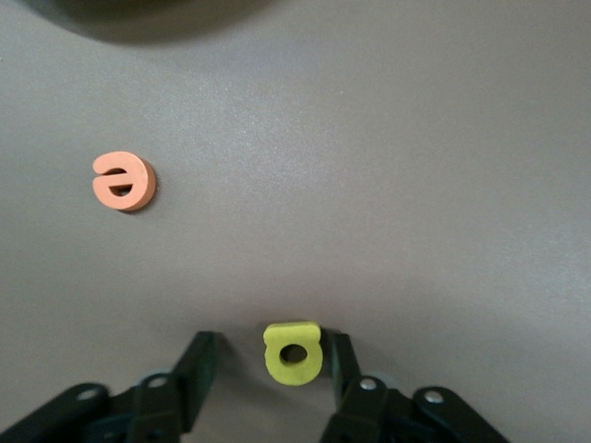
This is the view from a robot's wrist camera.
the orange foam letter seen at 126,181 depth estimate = 15.5 centimeters
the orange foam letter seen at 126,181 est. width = 2.6 centimeters
